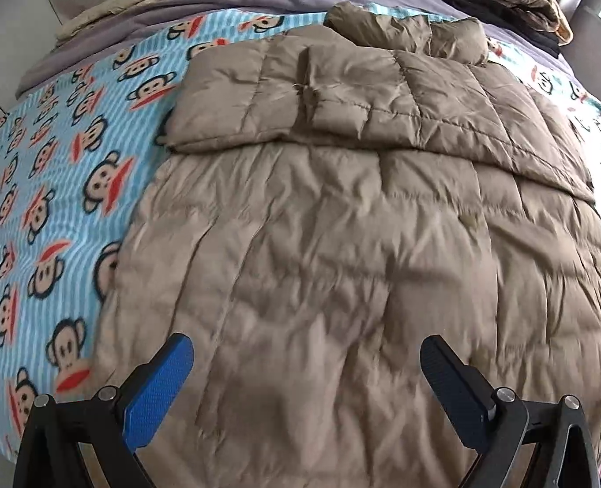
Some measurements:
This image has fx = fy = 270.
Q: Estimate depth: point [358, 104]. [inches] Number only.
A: 8.0
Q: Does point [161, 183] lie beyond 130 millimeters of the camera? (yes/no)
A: yes
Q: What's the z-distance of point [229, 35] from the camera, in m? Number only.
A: 0.340
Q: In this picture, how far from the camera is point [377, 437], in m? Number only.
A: 0.126
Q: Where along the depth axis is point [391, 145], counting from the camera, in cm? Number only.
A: 20.6
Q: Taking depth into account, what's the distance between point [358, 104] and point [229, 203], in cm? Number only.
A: 13.3
